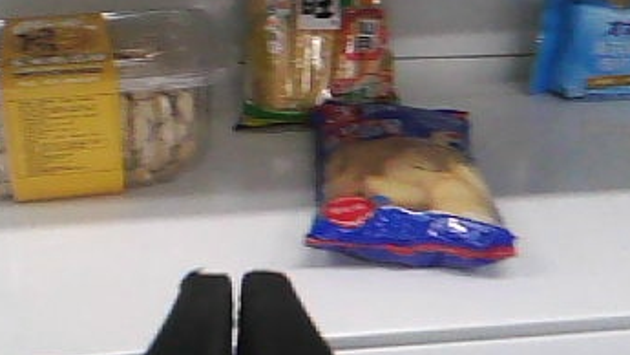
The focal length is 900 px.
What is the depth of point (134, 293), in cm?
51.2
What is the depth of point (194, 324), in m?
0.099
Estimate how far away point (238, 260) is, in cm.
54.0
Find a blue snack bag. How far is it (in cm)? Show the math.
Location: (406, 200)
Edge pixels: (321, 179), (488, 191)
Size in pixels = √((488 − 321)² + (191 − 179)²) = 167 px
Real size ≈ 10.4 cm
Depth = focal length × real size / size in pixels = 900 × 10.4 / 167 = 56.0 cm
